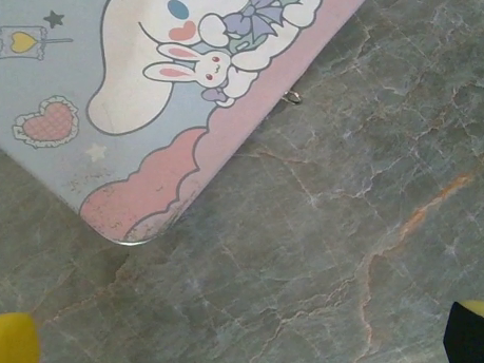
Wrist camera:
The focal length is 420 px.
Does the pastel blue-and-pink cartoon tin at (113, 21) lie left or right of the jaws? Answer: left
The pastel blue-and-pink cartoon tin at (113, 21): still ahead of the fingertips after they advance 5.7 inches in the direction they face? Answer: no
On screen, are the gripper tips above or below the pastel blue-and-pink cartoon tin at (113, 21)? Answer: below
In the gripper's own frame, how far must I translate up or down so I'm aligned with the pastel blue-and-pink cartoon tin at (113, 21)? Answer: 2.2 inches up
